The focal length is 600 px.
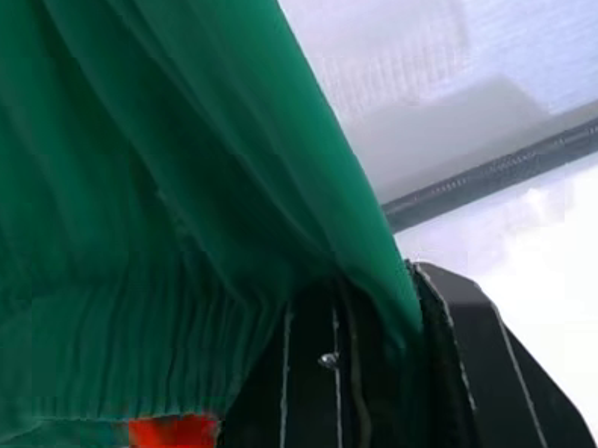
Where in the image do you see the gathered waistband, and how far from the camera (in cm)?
[149,351], 10.5 cm

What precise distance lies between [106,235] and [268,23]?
54 mm

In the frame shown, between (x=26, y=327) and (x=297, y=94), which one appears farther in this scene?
(x=26, y=327)

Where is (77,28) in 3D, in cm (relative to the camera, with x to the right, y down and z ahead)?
(-3.3, -2.9, 9.0)

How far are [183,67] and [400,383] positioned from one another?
1.99 inches

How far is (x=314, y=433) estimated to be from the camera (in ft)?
0.21

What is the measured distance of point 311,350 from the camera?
2.76 inches

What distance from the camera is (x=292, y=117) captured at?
7.7 centimetres

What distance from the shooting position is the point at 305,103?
7.6 centimetres

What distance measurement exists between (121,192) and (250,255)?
0.090 ft

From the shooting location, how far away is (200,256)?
10.3 centimetres

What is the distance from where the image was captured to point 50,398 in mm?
106

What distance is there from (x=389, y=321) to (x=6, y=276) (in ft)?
0.27

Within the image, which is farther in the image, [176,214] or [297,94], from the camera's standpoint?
[176,214]

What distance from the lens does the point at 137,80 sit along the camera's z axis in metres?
0.09

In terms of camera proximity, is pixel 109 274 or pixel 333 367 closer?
pixel 333 367

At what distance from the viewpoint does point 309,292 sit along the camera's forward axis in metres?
0.08

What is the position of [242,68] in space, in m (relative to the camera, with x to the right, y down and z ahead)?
(-0.007, -0.020, 0.076)
